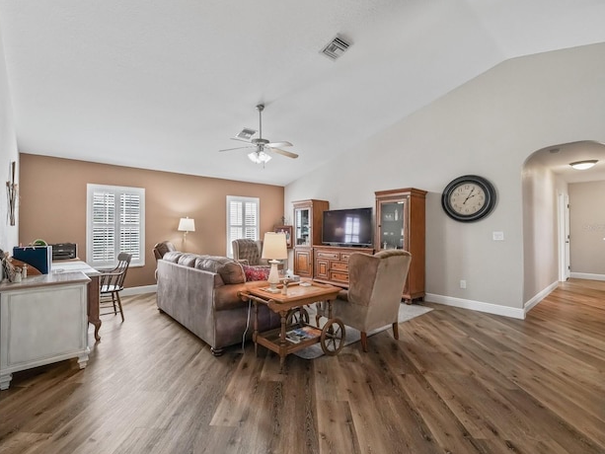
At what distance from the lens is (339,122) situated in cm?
516

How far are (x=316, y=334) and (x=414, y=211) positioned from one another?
2.84m

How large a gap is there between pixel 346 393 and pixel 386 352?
0.91 metres

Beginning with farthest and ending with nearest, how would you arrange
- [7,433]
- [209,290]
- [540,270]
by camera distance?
[540,270]
[209,290]
[7,433]

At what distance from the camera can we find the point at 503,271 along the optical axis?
422 centimetres

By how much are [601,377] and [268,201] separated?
258 inches

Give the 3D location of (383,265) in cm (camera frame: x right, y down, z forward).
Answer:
(80, 39, 290)

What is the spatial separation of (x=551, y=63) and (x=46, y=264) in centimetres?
638

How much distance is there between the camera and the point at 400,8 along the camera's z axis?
9.67ft

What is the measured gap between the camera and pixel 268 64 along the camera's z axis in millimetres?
3380

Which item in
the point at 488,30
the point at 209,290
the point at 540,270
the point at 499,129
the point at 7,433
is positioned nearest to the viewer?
the point at 7,433

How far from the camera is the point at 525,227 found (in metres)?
4.19

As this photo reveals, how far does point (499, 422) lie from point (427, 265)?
3304mm

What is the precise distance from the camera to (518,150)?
4.09 m

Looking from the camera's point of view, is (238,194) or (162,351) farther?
(238,194)

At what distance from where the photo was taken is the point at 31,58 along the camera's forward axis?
2841 millimetres

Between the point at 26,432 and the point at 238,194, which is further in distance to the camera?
the point at 238,194

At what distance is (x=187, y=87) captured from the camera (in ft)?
11.8

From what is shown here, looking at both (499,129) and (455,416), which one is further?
(499,129)

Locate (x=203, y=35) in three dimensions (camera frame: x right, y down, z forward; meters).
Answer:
(-0.95, -1.85, 2.84)

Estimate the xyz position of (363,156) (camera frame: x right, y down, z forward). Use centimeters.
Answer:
(126, -145, 602)

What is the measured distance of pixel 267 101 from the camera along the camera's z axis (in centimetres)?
413

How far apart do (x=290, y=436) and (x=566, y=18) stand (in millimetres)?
4779
